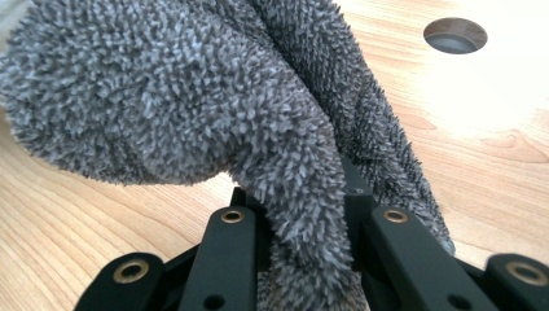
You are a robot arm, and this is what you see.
At what distance from the camera does point (211,26) appear? Roughly is fine. Answer in a sentence. From where the picture was taken, point (211,26) is about 0.06 m away.
How far is point (326,227) from me, looking through this camera? Roughly is fine. Answer in a sentence. Point (326,227) appears at a camera distance of 0.07 m.
Depth reading at point (479,171)? Roughly is fine. Answer in a sentence. The range from the camera to point (479,171) is 0.18 m.
Does point (197,232) appear deeper in the image than point (386,153)? Reply YES or NO. YES
Report the point-to-point distance between point (333,187) and point (326,227). Roughly is fine. Answer in a sentence. Point (326,227) lies at a distance from point (333,187) of about 0.01 m.
Which of the two, point (435,138) or point (333,187), is further from the camera? Answer in a sentence. Of point (435,138) and point (333,187), the more remote from the camera is point (435,138).
